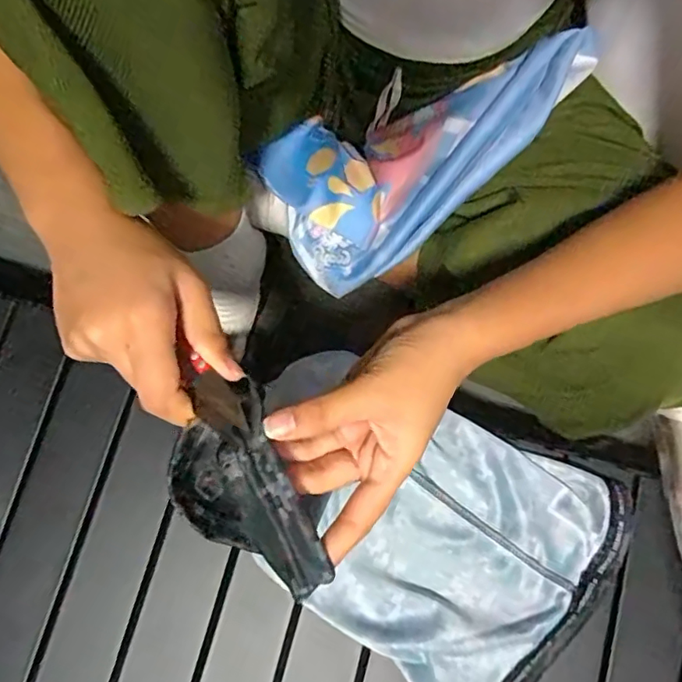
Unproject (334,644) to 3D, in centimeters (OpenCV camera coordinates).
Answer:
(-0.5, 22.9, 40.7)

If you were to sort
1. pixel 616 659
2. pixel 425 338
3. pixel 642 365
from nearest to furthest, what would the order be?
1. pixel 425 338
2. pixel 642 365
3. pixel 616 659

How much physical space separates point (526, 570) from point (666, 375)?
0.579ft

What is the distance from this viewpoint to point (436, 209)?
0.43 meters

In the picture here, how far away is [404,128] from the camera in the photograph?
0.44 m

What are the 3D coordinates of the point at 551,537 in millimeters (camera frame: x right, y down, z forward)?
(161, 151, 410)

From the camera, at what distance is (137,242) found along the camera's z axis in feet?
0.92

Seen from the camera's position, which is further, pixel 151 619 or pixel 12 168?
pixel 151 619

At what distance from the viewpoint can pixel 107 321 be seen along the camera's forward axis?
258 mm

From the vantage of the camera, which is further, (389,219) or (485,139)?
(389,219)

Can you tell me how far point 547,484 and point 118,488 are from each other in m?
0.34

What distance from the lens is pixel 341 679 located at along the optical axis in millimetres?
402

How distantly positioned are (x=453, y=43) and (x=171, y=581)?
459 millimetres

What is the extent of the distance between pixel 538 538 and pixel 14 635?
40.4cm

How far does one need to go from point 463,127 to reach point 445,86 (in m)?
0.05

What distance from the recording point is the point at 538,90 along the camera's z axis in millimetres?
407

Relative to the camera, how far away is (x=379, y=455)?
27.5 centimetres

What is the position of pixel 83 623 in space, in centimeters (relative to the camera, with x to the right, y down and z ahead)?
(-19.5, 21.4, 41.3)

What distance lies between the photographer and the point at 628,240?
0.30 meters

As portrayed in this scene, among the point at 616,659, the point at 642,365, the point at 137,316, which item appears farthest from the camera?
the point at 616,659

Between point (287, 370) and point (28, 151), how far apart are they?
0.21 metres

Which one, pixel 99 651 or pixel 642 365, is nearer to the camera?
pixel 642 365

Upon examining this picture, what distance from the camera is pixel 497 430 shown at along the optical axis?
438mm
